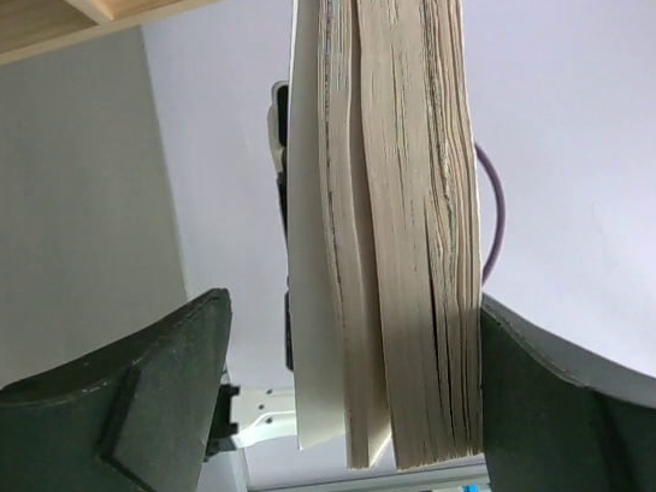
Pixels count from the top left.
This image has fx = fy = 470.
[request] Say whether pixel [470, 278] sits closer to the lens than pixel [553, 5] does. Return a boolean.
[reply] true
[request] How far away from the viewer does pixel [185, 415] sit?
[reply] 11.0 cm
[request] depth of pixel [589, 383]
[reply] 7.3 cm
